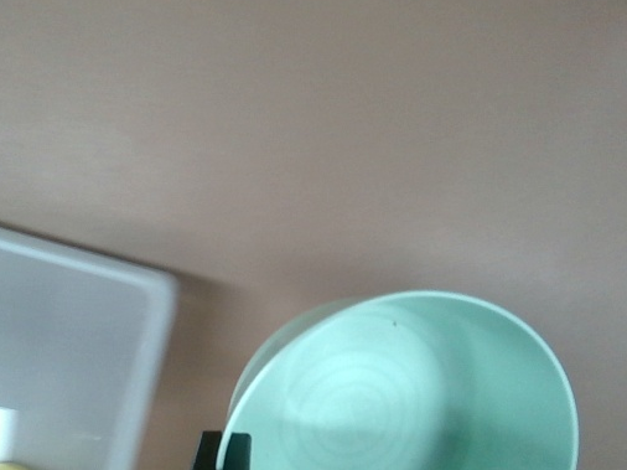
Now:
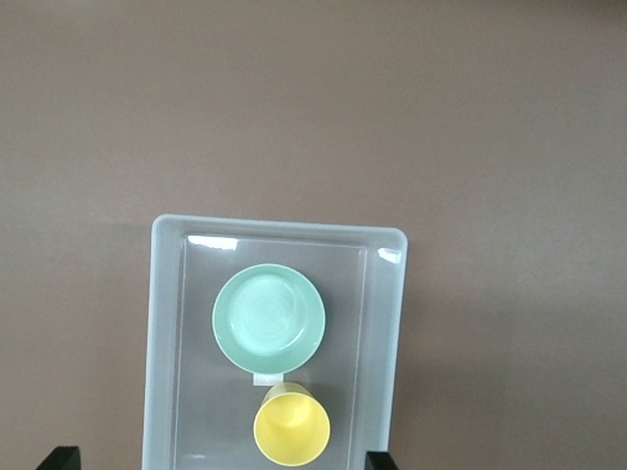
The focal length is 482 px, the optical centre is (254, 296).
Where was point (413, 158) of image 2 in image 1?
[254, 139]
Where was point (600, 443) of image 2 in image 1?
out of view
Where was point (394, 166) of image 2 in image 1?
[222, 148]
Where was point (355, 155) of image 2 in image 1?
[159, 117]
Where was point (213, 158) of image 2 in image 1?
out of view
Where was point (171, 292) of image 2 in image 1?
out of view
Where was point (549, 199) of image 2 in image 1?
[456, 243]
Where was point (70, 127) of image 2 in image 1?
out of view
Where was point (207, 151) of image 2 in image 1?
out of view
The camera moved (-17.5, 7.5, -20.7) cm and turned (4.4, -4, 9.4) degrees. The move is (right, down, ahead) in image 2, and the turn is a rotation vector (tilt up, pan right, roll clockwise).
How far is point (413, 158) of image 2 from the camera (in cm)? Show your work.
In image 1: (254, 139)
Lens distortion: small
With the camera's turn undone = (254, 139) rotated by (-4.4, 4, -9.4) degrees = (265, 178)
Disparity in x = 265 − 413 = -148 px
Pixels from centre = 265 − 254 = 11 px
Depth = (focal length × move right − pixels from centre × move ahead) / disparity = (482 × (-17.5) − 11 × (-20.7)) / (-148) = (-8435 − (-227.7)) / (-148) = -8207.3 / (-148) = 55.5 cm
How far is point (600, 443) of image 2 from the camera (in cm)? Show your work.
In image 1: out of view, so can't triangulate
Estimated depth ≈ 56.8 cm
